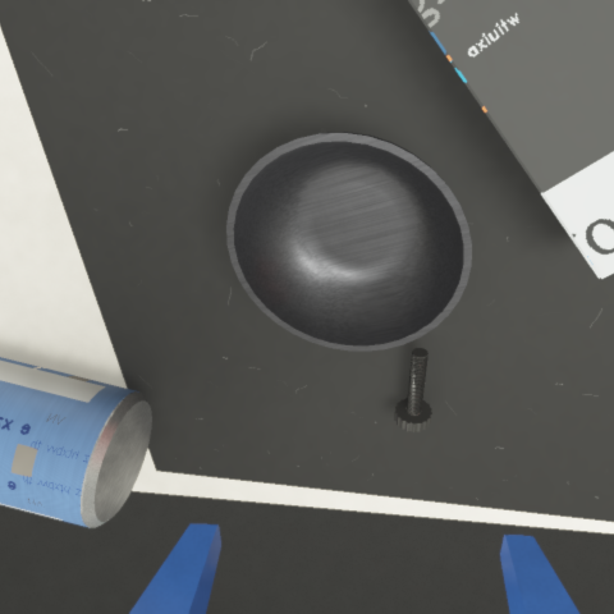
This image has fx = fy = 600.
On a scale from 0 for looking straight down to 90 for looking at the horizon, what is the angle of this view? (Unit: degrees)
About 38 degrees.
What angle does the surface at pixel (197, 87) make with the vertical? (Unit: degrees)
About 90 degrees.
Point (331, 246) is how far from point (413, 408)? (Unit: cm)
About 9.5 centimeters.
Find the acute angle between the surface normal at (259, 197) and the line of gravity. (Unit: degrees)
About 59 degrees.
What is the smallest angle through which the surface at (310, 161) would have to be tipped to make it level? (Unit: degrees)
About 44 degrees.
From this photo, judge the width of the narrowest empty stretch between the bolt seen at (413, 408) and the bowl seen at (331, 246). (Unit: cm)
About 2.5 centimeters.
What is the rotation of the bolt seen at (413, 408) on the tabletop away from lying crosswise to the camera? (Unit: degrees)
About 89 degrees.
